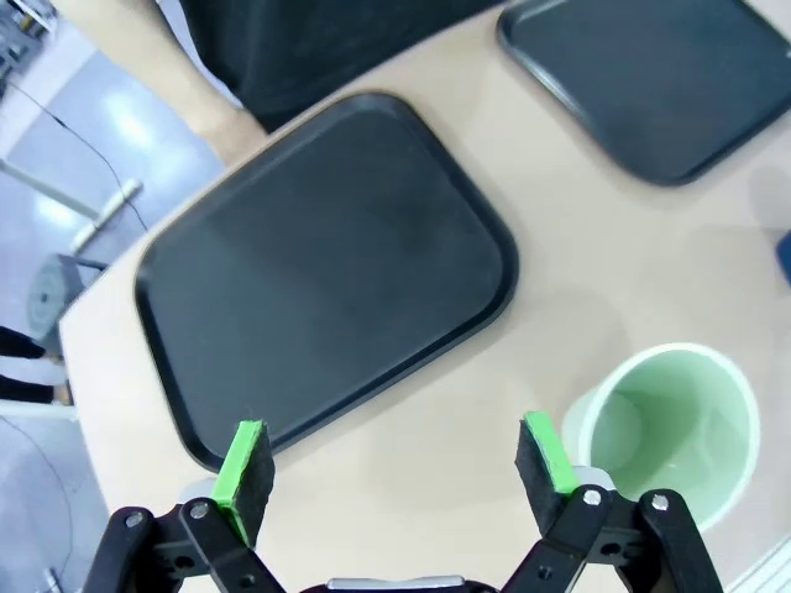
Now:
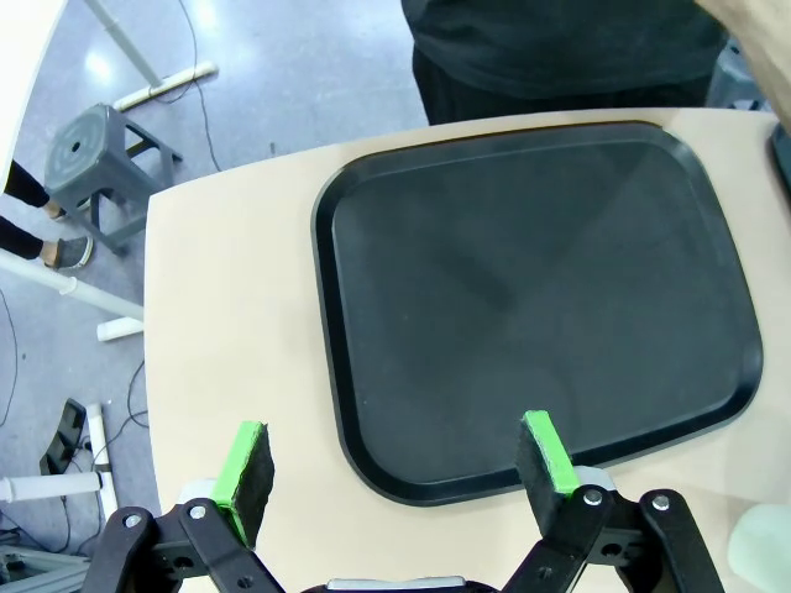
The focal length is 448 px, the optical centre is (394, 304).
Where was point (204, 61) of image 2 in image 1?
[127, 181]
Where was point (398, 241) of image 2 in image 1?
[187, 288]
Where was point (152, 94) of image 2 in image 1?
[97, 227]
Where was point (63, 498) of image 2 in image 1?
out of view
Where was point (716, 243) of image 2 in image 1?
[437, 165]
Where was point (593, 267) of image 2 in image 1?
[320, 243]
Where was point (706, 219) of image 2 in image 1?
[423, 149]
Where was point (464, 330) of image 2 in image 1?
[237, 333]
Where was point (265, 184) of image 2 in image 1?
[113, 284]
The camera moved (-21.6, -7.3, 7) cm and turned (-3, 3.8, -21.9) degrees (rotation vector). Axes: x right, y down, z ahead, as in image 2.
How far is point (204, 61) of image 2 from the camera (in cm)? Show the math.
In image 1: (127, 181)
Lens distortion: too large to triangulate
Depth ≈ 156.2 cm
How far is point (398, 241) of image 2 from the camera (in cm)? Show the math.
In image 1: (187, 288)
Lens distortion: too large to triangulate
Depth ≈ 33.8 cm
